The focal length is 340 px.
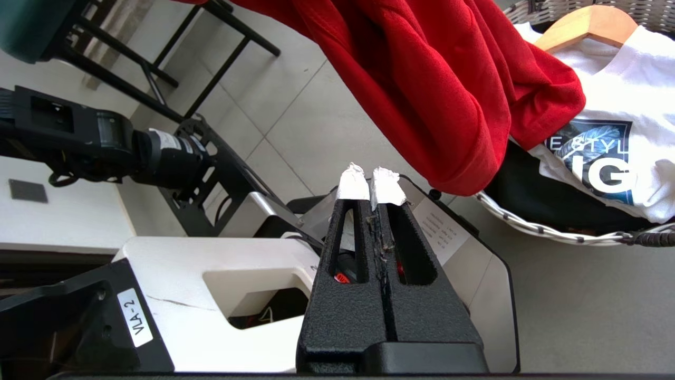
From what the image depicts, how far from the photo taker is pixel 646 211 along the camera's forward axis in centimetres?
38.3

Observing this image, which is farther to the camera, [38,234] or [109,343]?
[38,234]

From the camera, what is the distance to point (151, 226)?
4.608 feet

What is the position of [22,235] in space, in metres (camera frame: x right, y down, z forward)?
(-0.965, 0.140, 1.026)

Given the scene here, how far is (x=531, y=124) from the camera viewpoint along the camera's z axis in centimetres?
44.7

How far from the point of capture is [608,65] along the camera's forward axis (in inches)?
17.63

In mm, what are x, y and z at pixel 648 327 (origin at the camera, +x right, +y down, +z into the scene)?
(571, 257, 626)

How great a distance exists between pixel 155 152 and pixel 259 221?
189 millimetres

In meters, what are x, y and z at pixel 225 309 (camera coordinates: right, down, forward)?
(-0.115, 0.120, 0.342)

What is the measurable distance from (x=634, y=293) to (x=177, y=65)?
1.788m

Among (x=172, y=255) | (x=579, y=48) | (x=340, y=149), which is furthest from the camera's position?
(x=340, y=149)

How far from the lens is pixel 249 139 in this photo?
1244 millimetres

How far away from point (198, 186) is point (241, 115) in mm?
777

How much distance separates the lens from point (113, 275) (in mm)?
232

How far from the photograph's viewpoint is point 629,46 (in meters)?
0.426

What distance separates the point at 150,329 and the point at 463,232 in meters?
0.483

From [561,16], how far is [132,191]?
1647 millimetres

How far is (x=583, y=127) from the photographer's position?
42.9 cm

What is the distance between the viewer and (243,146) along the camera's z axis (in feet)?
4.101

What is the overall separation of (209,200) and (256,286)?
0.903 feet

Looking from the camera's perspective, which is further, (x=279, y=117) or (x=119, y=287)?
(x=279, y=117)

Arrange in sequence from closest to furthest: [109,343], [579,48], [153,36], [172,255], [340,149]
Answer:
1. [109,343]
2. [172,255]
3. [579,48]
4. [340,149]
5. [153,36]

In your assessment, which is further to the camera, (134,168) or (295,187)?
(295,187)
